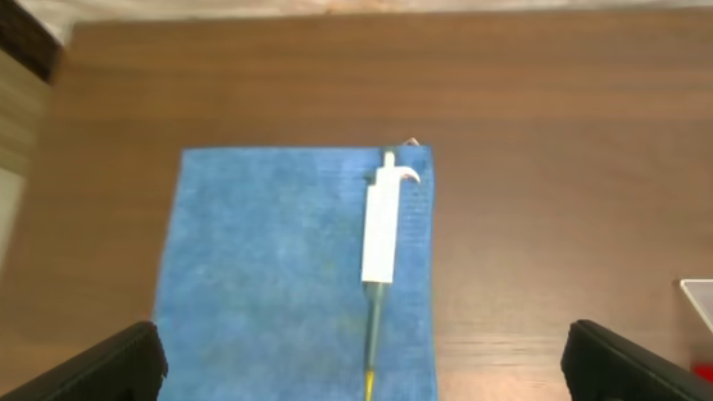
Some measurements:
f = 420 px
Input: What distance is the spot at pixel (x=375, y=0) from the camera at? Round it. Spell it out.
Output: nineteen inches
Input: What distance is the spot at pixel (x=652, y=290) from the camera at? Round it. Spell it out.
Output: sixteen inches
Input: What distance is the spot at pixel (x=249, y=30) from the camera at? Round it. Spell it out.
Output: twenty inches
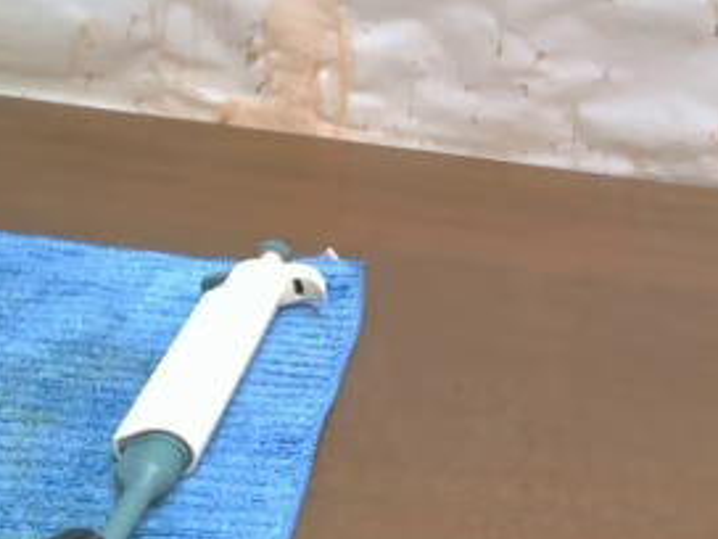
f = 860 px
Input: What distance is the spot at pixel (x=172, y=400) from the camera at? Round it. Spell it out.
Output: fourteen inches
Input: What distance is the spot at pixel (x=128, y=445) from the camera at? Round it. Spell it out.
Output: thirteen inches
Input: What distance is the spot at pixel (x=611, y=107) from the camera at? Round it. Spell it out.
Output: twenty-three inches
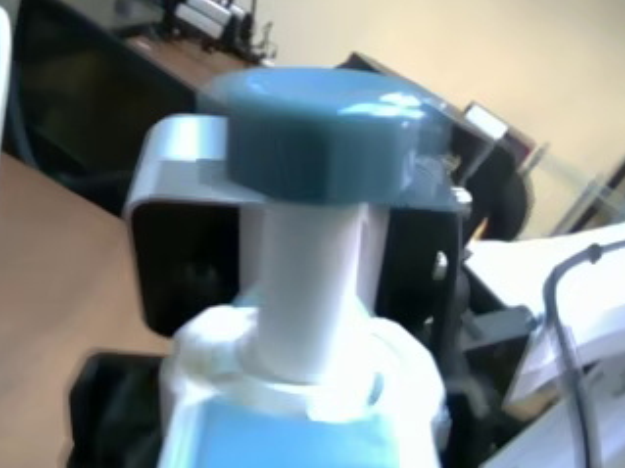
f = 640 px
Input: What distance is the spot at pixel (x=122, y=0) from the camera at? Round it. Spell it out.
Output: seventy-nine inches
Input: What distance is the spot at pixel (x=377, y=40) from the camera at? Round it. Spell it out.
Output: one hundred twenty-six inches
Input: What distance is the spot at pixel (x=73, y=49) from the camera at? Round it. Spell it out.
Output: fifty-one inches
